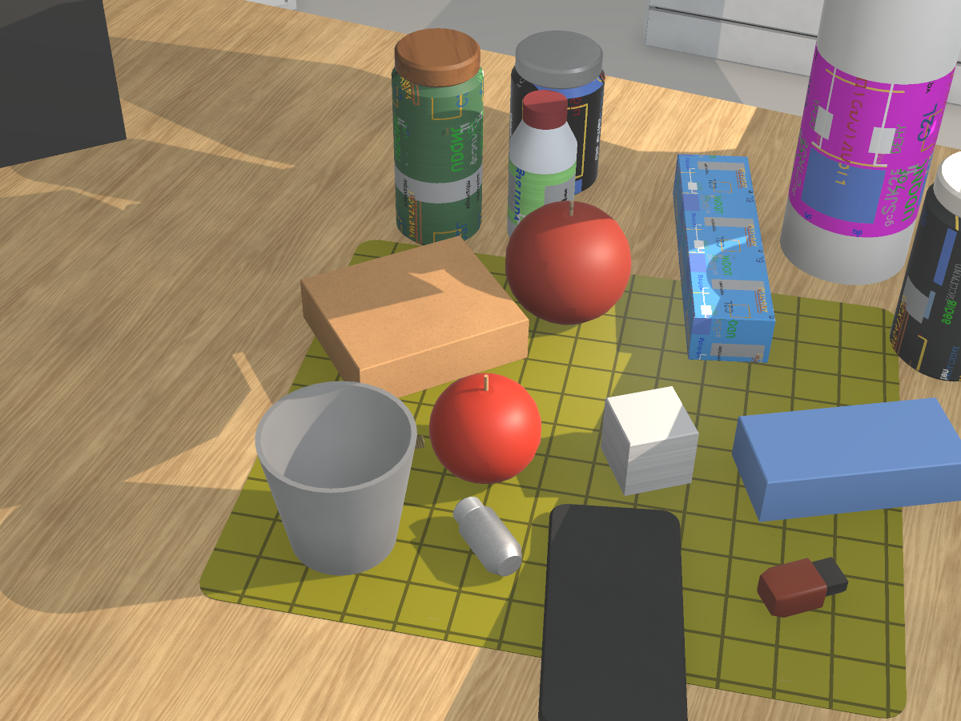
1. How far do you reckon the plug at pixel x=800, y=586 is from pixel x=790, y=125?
500 mm.
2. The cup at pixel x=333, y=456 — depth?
785 mm.
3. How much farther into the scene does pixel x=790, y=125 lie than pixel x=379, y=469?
340 mm.
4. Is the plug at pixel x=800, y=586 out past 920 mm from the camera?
No.
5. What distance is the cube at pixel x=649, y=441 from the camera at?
783 mm.
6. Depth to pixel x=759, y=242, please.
938 mm.
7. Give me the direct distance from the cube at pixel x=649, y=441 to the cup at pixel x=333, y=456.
176 mm.
